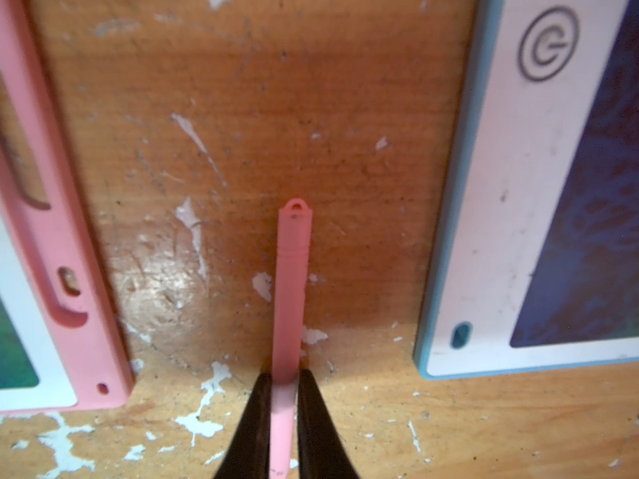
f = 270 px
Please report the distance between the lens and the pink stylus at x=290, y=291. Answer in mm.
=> Close to 77 mm.
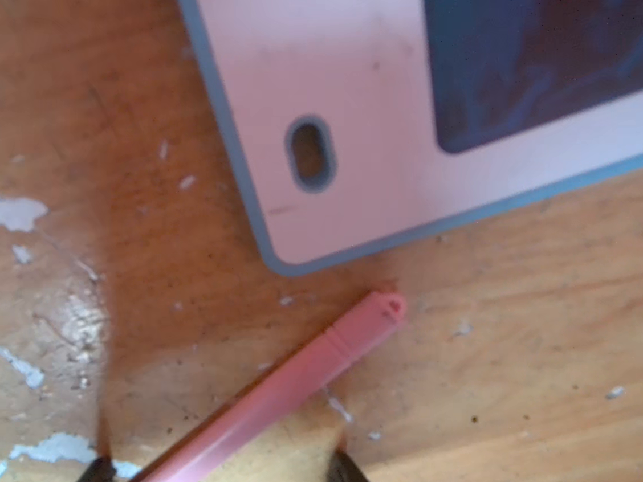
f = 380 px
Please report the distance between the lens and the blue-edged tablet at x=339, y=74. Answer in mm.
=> Close to 57 mm.
